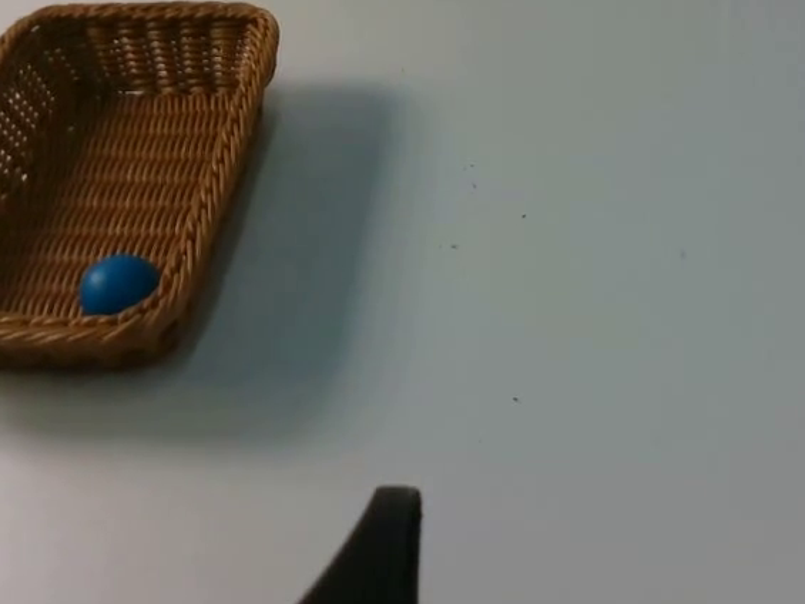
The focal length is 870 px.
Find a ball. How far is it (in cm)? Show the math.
Pixel: (118, 285)
Edge pixels: (80, 301), (152, 265)
Apparent size = √((152 − 80)² + (301 − 265)²) = 80 px
True size ≈ 4.3 cm
Depth = focal length × true size ÷ apparent size = 870 × 4.3 ÷ 80 = 46.8 cm
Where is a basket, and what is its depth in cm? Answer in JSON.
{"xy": [244, 108], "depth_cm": 55.2}
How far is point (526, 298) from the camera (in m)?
0.499
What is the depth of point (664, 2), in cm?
68.9
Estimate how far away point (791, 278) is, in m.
0.493
